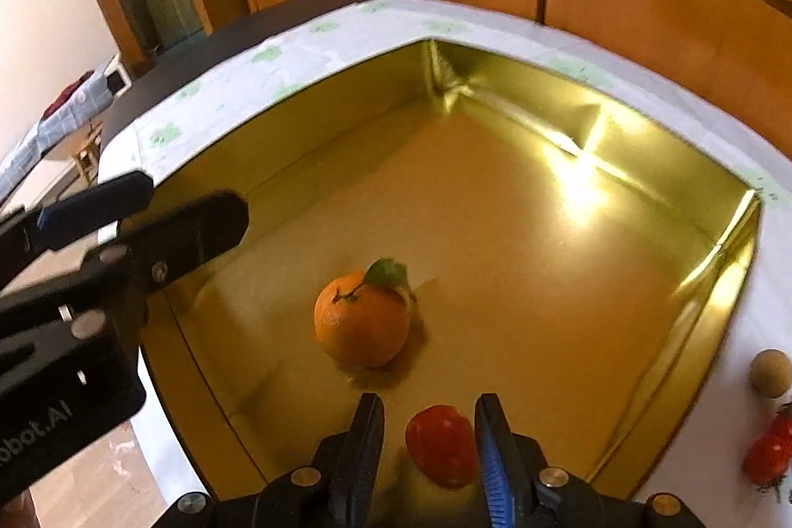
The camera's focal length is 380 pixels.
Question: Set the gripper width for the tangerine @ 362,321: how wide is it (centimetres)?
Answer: 4.0 centimetres

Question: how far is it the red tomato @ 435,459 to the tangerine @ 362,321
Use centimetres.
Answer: 6.0 centimetres

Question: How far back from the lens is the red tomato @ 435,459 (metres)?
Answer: 0.135 metres

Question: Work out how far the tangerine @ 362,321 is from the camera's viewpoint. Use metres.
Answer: 0.148 metres

